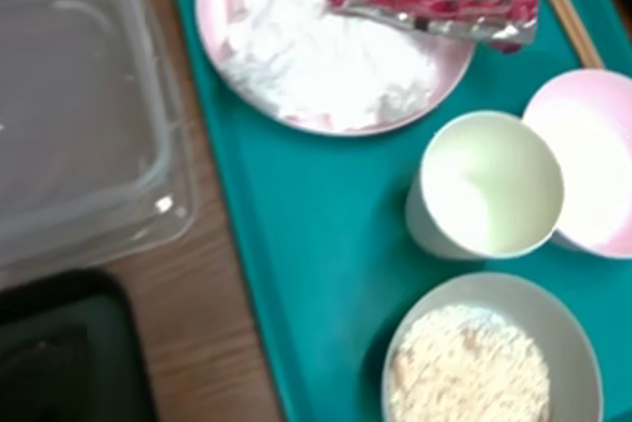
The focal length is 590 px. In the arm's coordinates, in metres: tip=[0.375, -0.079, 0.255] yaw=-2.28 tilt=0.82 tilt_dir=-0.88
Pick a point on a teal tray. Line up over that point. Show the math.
Teal tray: pixel (296, 297)
Where the gripper would land: (290, 357)
Error right in the picture ≈ 0.002 m
Error up in the picture ≈ 0.033 m
Picture right, in the arm's axes = (cos(yaw), sin(yaw)) = (cos(-2.28), sin(-2.28)) = (-0.651, -0.759)
Picture up, in the arm's axes = (-sin(yaw), cos(yaw)) = (0.759, -0.651)
Move = error right · picture right + error up · picture up = 0.002 · (-0.651, -0.759) + 0.033 · (0.759, -0.651) = (0.024, -0.023) m
Target = tip + move = (0.375, -0.079) + (0.024, -0.023) = (0.399, -0.102) m
Distance to move = √(0.024² + (-0.023)²) = 0.033 m
Lined up before the move (within 0.02 m)? 0.033 ≥ 0.02, so no
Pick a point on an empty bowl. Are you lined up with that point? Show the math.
Empty bowl: pixel (623, 160)
Where the gripper would land: (290, 357)
Error right in the picture ≈ 0.216 m
Error up in the picture ≈ 0.129 m
Picture right, in the arm's axes = (cos(yaw), sin(yaw)) = (cos(-2.28), sin(-2.28)) = (-0.651, -0.759)
Picture up, in the arm's axes = (-sin(yaw), cos(yaw)) = (0.759, -0.651)
Move = error right · picture right + error up · picture up = 0.216 · (-0.651, -0.759) + 0.129 · (0.759, -0.651) = (-0.043, -0.248) m
Target = tip + move = (0.375, -0.079) + (-0.043, -0.248) = (0.332, -0.327) m
Distance to move = √((-0.043)² + (-0.248)²) = 0.252 m
Lined up (within 0.02 m)? 0.252 ≥ 0.02, so no
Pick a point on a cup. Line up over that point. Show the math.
Cup: pixel (483, 186)
Where the gripper would land: (290, 357)
Error right in the picture ≈ 0.109 m
Error up in the picture ≈ 0.100 m
Picture right, in the arm's axes = (cos(yaw), sin(yaw)) = (cos(-2.28), sin(-2.28)) = (-0.651, -0.759)
Picture up, in the arm's axes = (-sin(yaw), cos(yaw)) = (0.759, -0.651)
Move = error right · picture right + error up · picture up = 0.109 · (-0.651, -0.759) + 0.100 · (0.759, -0.651) = (0.005, -0.148) m
Target = tip + move = (0.375, -0.079) + (0.005, -0.148) = (0.380, -0.227) m
Distance to move = √(0.005² + (-0.148)²) = 0.148 m
Lined up before the move (within 0.02 m)? 0.148 ≥ 0.02, so no
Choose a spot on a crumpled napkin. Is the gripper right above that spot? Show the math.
Crumpled napkin: pixel (315, 60)
Where the gripper would land: (290, 357)
Error right in the picture ≈ 0.003 m
Error up in the picture ≈ 0.179 m
Picture right, in the arm's axes = (cos(yaw), sin(yaw)) = (cos(-2.28), sin(-2.28)) = (-0.651, -0.759)
Picture up, in the arm's axes = (-sin(yaw), cos(yaw)) = (0.759, -0.651)
Move = error right · picture right + error up · picture up = 0.003 · (-0.651, -0.759) + 0.179 · (0.759, -0.651) = (0.134, -0.119) m
Target = tip + move = (0.375, -0.079) + (0.134, -0.119) = (0.509, -0.198) m
Distance to move = √(0.134² + (-0.119)²) = 0.179 m
Lined up (within 0.02 m)? 0.179 ≥ 0.02, so no
